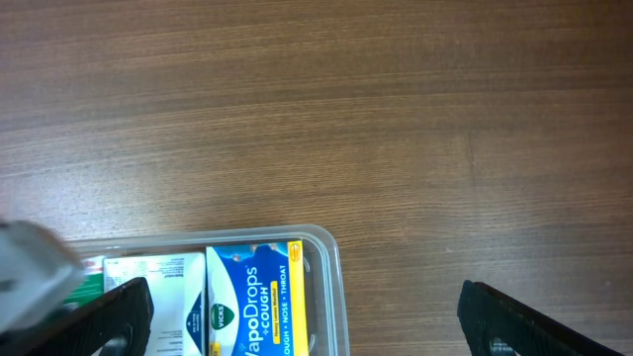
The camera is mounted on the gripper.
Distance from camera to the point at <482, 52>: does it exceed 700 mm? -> no
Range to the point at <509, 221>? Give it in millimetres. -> Roughly 314 mm from the viewpoint.
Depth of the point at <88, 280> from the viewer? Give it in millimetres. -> It's 261 mm away.
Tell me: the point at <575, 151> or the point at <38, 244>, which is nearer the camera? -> The point at <38, 244>.
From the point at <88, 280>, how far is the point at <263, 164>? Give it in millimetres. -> About 177 mm, straight-line.
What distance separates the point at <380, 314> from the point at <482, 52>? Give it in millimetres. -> ~296 mm
